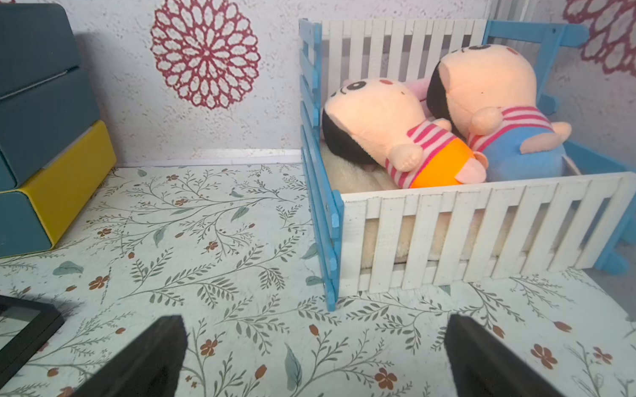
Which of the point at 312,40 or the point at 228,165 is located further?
the point at 228,165

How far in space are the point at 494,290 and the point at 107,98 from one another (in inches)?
23.73

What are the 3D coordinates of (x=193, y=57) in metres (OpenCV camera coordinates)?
(-0.202, -0.215, 0.442)

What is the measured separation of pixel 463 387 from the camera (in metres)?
0.099

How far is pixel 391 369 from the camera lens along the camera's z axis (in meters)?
0.226

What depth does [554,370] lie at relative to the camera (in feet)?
0.745

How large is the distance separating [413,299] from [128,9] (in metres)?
0.529

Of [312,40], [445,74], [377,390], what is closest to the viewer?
[377,390]

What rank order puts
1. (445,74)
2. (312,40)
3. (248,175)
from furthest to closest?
(248,175), (445,74), (312,40)

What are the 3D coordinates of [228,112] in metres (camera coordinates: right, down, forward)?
(-0.157, -0.144, 0.488)

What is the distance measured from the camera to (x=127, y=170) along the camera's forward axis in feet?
1.530

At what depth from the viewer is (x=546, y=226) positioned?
264mm

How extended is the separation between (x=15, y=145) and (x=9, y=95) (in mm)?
46

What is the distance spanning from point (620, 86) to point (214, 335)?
0.458 m

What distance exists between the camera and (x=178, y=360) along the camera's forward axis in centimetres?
11.5

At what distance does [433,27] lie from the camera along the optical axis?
41.5 centimetres

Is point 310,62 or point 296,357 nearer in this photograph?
point 296,357

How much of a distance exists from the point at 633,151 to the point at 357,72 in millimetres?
329

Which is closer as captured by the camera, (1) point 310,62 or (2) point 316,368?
(2) point 316,368

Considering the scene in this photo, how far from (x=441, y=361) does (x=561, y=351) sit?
0.098m

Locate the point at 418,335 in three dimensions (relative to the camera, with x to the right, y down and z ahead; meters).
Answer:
(0.083, 0.104, 0.247)

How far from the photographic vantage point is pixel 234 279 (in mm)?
291

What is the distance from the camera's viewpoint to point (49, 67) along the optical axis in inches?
12.71
